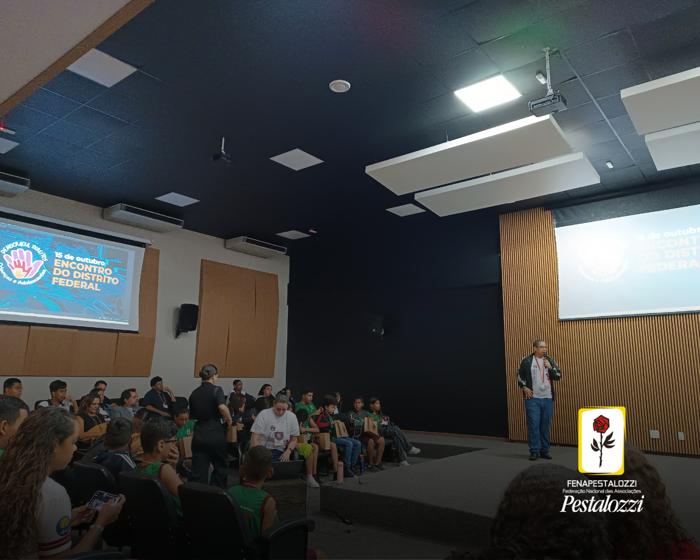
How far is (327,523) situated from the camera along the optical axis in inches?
162

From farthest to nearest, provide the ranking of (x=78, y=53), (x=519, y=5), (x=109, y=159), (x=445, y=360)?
(x=445, y=360) → (x=109, y=159) → (x=519, y=5) → (x=78, y=53)

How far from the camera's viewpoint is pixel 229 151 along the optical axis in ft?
19.5

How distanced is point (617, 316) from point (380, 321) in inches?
163

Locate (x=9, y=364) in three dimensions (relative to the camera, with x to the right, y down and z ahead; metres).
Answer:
(-4.57, 1.14, 6.72)

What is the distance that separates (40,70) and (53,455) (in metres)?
1.85

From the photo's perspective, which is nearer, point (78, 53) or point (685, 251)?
point (78, 53)

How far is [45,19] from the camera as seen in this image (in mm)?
2131

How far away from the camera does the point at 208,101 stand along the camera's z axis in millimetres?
4926

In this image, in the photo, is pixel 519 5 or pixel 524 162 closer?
pixel 519 5

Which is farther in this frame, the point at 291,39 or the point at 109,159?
the point at 109,159

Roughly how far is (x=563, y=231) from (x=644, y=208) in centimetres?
109

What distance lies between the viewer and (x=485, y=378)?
329 inches

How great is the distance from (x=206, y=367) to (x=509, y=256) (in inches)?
207

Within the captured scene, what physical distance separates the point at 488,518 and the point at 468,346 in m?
5.42

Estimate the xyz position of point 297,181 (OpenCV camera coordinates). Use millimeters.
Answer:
(-723, -1349, 6871)

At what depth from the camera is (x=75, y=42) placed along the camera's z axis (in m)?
2.29

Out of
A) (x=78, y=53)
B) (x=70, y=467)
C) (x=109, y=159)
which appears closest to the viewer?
(x=78, y=53)

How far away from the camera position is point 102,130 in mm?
5508

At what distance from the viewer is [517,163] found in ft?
17.4

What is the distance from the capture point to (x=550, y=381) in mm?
6039

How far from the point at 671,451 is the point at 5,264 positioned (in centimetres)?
909

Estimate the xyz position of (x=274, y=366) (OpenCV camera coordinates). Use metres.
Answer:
(-1.57, 1.81, 10.41)
